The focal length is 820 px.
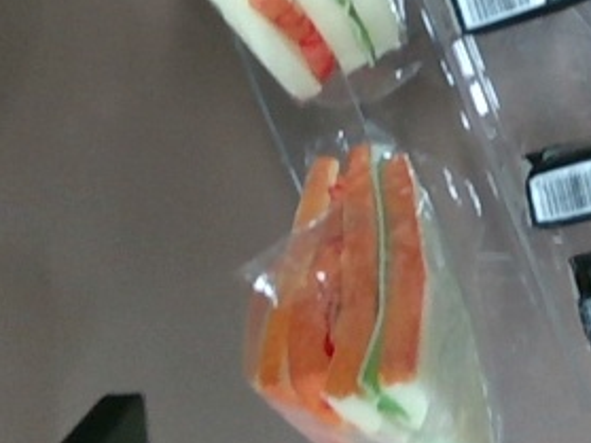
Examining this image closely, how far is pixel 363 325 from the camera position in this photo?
24.4 cm

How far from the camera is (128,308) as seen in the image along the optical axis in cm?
52.8

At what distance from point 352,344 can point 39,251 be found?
33.7cm

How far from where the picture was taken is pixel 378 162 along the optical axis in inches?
12.02

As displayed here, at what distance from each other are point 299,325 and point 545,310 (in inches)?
10.19

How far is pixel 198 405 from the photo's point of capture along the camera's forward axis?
535 mm

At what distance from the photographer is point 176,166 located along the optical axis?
0.498 meters

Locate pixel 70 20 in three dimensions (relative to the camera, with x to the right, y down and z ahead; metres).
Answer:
(-0.128, -0.117, 0.488)

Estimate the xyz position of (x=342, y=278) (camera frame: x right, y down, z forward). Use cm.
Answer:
(1.5, 1.8, 26.4)

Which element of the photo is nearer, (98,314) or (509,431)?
(509,431)

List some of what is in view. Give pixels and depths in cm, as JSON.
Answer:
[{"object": "sandwich", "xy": [373, 329], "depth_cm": 23.8}]

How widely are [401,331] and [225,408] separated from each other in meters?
0.316

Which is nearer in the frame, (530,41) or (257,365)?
(257,365)

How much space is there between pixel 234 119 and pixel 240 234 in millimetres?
68

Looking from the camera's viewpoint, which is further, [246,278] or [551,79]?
[246,278]

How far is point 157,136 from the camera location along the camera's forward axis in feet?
1.625

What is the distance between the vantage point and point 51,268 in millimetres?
532

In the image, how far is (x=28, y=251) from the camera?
0.532 metres
